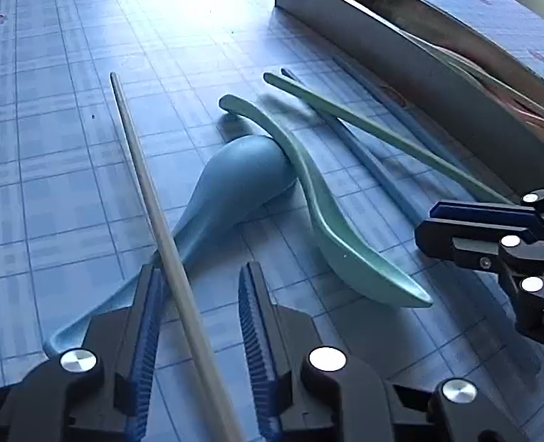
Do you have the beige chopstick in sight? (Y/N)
Y

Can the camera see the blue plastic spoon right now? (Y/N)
Y

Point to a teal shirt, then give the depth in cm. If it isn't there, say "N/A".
N/A

